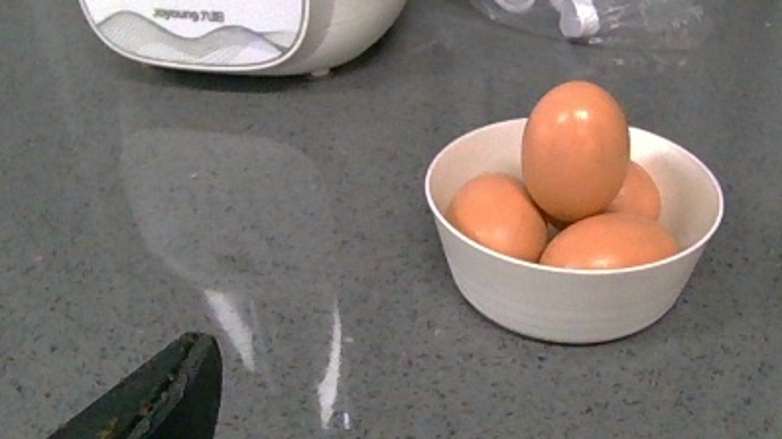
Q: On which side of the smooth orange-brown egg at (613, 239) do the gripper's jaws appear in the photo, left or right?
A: left
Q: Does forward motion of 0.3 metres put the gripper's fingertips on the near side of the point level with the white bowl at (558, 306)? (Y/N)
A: N
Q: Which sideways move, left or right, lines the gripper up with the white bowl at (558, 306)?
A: right
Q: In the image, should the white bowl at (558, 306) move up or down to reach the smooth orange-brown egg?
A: up
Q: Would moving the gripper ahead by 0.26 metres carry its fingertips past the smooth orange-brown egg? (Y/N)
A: Y
